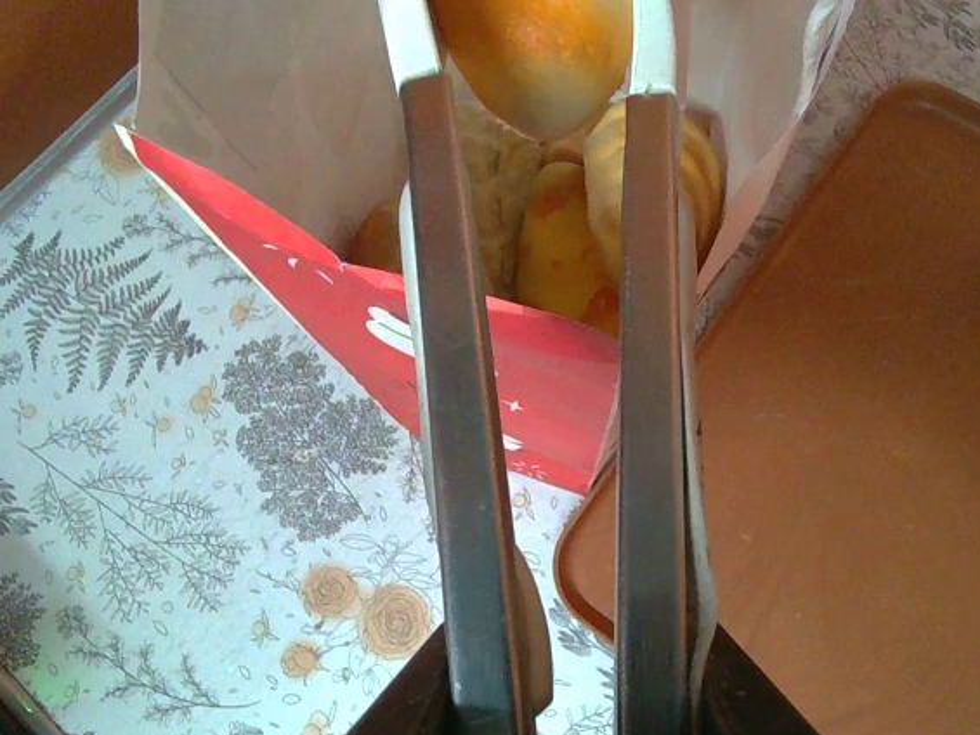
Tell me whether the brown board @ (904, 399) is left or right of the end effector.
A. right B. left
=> A
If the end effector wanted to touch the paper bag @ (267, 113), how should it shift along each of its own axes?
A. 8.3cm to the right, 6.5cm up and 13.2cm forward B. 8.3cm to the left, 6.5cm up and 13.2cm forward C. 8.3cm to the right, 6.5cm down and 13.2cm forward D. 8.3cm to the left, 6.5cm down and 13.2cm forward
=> B
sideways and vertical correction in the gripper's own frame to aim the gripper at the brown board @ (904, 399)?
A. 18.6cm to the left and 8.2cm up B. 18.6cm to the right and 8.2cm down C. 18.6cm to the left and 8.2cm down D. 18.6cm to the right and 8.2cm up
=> B
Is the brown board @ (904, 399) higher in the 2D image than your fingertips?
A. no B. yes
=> B
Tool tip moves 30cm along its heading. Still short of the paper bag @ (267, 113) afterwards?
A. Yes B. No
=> B
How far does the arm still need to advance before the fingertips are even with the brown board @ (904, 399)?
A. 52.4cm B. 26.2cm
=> B
